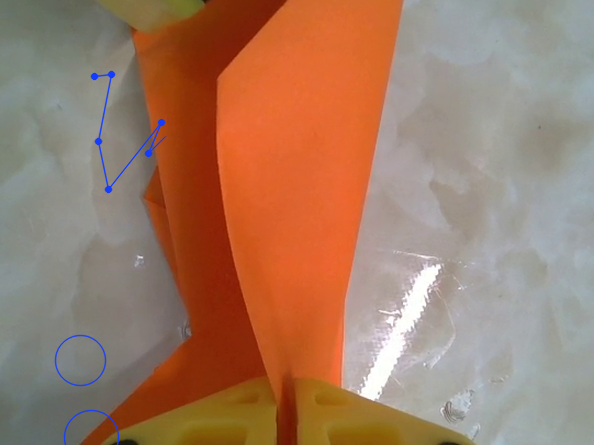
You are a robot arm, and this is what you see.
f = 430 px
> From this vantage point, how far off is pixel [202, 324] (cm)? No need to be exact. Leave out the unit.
10
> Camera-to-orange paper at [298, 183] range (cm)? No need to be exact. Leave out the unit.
11
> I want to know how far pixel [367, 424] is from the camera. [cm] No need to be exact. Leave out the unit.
7
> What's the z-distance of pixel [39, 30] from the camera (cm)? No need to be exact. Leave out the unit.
10
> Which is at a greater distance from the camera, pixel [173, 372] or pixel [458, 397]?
pixel [458, 397]
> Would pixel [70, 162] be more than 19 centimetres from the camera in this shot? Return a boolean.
false
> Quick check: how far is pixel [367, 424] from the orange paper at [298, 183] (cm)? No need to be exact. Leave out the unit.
6
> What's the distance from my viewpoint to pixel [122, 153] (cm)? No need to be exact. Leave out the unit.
10
